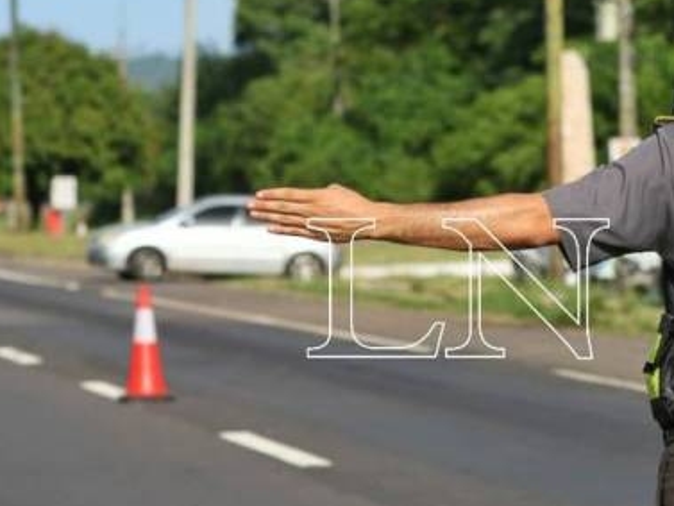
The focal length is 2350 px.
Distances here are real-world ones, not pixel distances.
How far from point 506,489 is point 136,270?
32011 mm

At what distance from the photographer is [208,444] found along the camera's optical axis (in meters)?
14.3

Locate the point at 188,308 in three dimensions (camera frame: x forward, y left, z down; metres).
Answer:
(32.71, 2.05, 0.77)

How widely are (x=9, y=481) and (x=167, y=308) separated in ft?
67.1

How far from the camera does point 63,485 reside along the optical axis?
12190 mm

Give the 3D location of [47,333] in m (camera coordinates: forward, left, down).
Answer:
(26.48, 3.23, 0.90)

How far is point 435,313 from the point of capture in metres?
30.9

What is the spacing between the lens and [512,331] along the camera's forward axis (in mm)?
26652

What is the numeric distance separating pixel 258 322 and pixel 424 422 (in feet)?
43.4

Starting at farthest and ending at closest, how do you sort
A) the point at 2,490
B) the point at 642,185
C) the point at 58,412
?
the point at 58,412 > the point at 2,490 > the point at 642,185

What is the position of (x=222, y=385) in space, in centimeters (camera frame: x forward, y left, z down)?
(1903, 92, 107)

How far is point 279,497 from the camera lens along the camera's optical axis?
11663mm

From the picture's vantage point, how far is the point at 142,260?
143ft

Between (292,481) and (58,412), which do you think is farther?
(58,412)

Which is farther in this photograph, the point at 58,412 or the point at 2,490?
the point at 58,412

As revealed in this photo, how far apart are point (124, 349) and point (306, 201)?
19696mm

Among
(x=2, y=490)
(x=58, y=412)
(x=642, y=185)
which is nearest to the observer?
(x=642, y=185)

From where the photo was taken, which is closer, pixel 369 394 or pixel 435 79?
pixel 369 394

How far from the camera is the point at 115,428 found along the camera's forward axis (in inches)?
605

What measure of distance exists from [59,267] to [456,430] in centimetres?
3847

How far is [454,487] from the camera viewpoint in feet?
39.4

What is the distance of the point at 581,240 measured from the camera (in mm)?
4023

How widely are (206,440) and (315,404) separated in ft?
8.83
